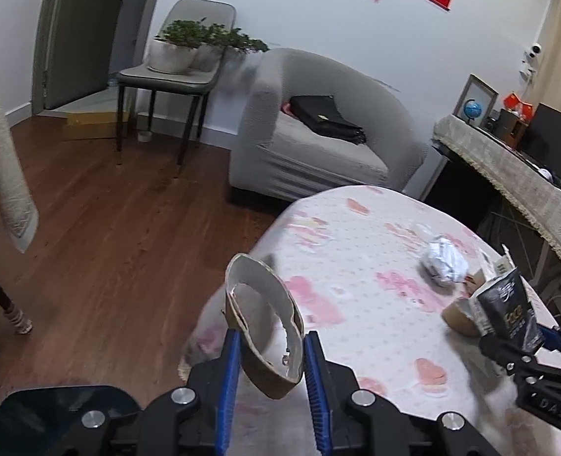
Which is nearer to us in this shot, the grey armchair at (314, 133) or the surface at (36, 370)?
The surface at (36, 370) is nearer.
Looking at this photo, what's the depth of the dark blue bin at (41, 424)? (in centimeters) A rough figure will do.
The camera is 28 cm from the dark blue bin at (41, 424).
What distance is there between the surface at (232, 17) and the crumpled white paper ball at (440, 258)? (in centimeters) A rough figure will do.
approx 152 cm
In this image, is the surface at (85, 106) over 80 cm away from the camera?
yep
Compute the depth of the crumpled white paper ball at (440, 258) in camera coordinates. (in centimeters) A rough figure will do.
Maybe 26 cm.
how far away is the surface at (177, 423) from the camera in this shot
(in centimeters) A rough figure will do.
It's 6 cm away.
